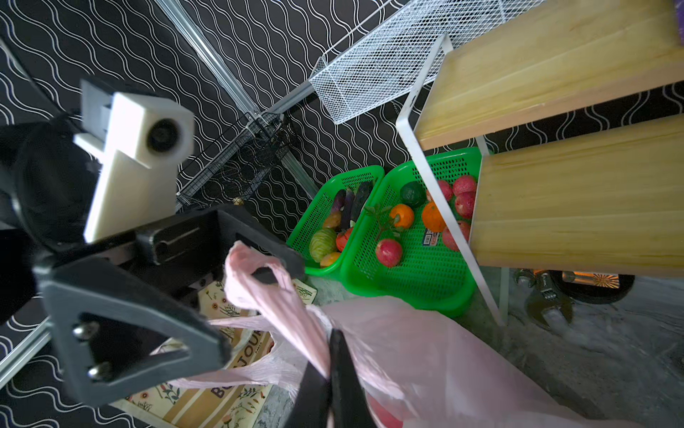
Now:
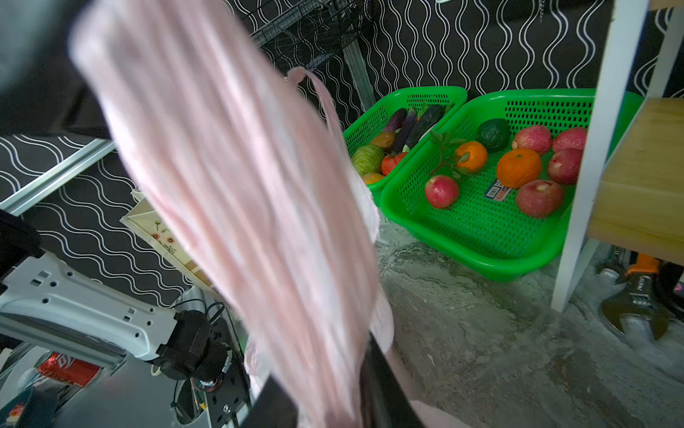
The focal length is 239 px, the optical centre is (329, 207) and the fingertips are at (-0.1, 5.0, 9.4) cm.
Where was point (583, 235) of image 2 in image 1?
[477, 264]
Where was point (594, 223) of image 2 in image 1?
[477, 254]
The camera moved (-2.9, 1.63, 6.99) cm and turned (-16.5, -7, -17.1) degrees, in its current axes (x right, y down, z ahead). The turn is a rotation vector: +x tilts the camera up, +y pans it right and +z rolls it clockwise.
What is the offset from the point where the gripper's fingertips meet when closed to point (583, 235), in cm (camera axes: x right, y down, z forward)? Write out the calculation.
Same point in image 1: (477, 264)
Lens distortion: small
Without the rotation = (477, 264) rotated by (16.5, 7, 17.1) degrees = (496, 243)
Shift in x = 496 - 583 = -87 px
Pixels from centre = 496 - 329 = 167 px
Depth = (focal length * move right - pixels from centre * move ahead) / shift = (239 * (-2.9) - 167 * 6.99) / (-87) = (-693.1 - 1167.33) / (-87) = -1860.43 / (-87) = 21.4 cm
Right of the camera = (x - centre x) * depth / focal length = (583 - 329) * 21.4 / 239 = 22.7 cm
Down from the camera = (y - centre y) * depth / focal length = (235 - 207) * 21.4 / 239 = 2.5 cm
From the fingertips = (right, down, depth) - fingertips = (22.7, 2.5, 21.4) - (-0.1, 5.0, 9.4) = (22.8, -2.5, 12.0) cm
Between the fingers? no
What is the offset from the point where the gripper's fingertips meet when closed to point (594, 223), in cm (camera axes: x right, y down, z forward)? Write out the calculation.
Same point in image 1: (477, 254)
Lens distortion: small
Without the rotation = (477, 254) rotated by (16.5, 7, 17.1) degrees = (501, 234)
Shift in x = 501 - 594 = -93 px
Pixels from centre = 501 - 329 = 172 px
Depth = (focal length * move right - pixels from centre * move ahead) / shift = (239 * (-2.9) - 172 * 6.99) / (-93) = (-693.1 - 1202.28) / (-93) = -1895.38 / (-93) = 20.4 cm
Right of the camera = (x - centre x) * depth / focal length = (594 - 329) * 20.4 / 239 = 22.6 cm
Down from the camera = (y - centre y) * depth / focal length = (223 - 207) * 20.4 / 239 = 1.4 cm
From the fingertips = (right, down, depth) - fingertips = (22.6, 1.4, 20.4) - (-0.1, 5.0, 9.4) = (22.7, -3.6, 11.0) cm
Between the fingers? no
